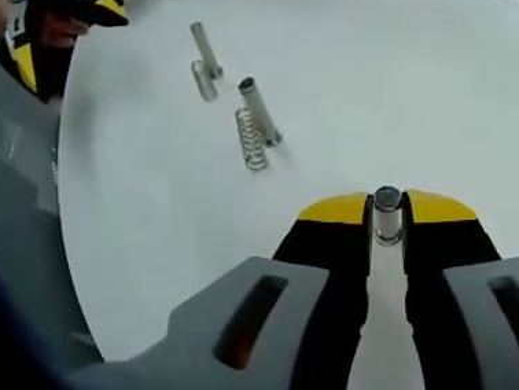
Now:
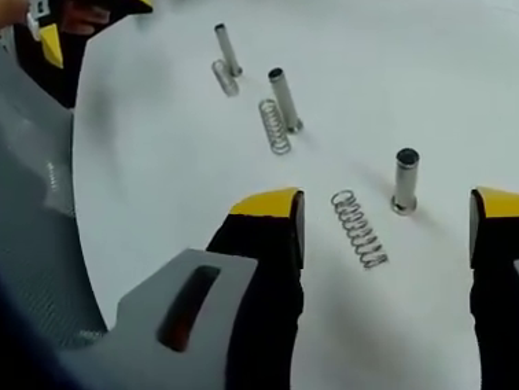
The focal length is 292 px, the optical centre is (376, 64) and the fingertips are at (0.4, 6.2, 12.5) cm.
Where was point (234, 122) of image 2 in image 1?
[211, 129]
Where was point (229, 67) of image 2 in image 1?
[209, 69]
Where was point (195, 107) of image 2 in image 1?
[173, 111]
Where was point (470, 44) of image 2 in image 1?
[472, 43]
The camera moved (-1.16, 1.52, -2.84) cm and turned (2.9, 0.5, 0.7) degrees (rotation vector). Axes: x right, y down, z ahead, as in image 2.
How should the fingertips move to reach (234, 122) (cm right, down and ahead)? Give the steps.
Match in image 1: (211, 129)
Lens distortion: too large to triangulate
Depth by eye ≈ 23.3 cm
Right of the camera ≈ -12.6 cm
Down from the camera ≈ 5.2 cm
Offset = (right, down, depth) - fingertips = (-12.6, 5.2, 23.3) - (0.4, 6.2, 12.5) = (-13.0, -1.0, 10.8) cm
Between the fingers? no
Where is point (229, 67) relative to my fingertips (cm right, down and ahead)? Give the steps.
Match in image 1: (209, 69)
Lens distortion: too large to triangulate
Depth by eye ≈ 28.0 cm
Right of the camera ≈ -15.5 cm
Down from the camera ≈ 0.4 cm
Offset = (right, down, depth) - fingertips = (-15.5, 0.4, 28.0) - (0.4, 6.2, 12.5) = (-15.9, -5.8, 15.5) cm
Between the fingers? no
